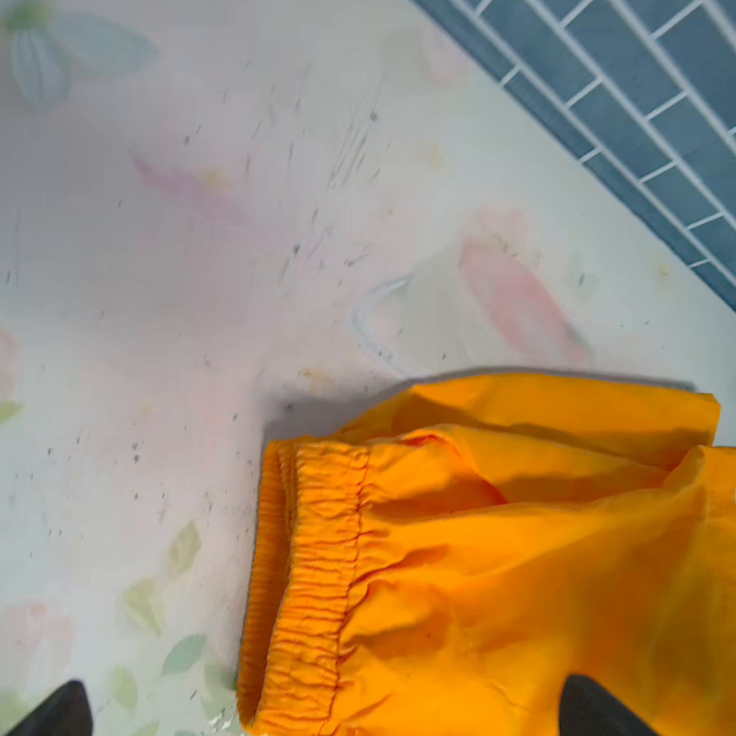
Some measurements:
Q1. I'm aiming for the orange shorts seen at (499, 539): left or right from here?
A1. right

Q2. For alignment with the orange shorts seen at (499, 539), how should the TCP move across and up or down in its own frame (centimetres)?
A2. right by 12, down by 12

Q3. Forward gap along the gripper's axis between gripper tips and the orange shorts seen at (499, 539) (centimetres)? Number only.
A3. 19

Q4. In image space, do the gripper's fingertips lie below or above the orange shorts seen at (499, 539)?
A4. below

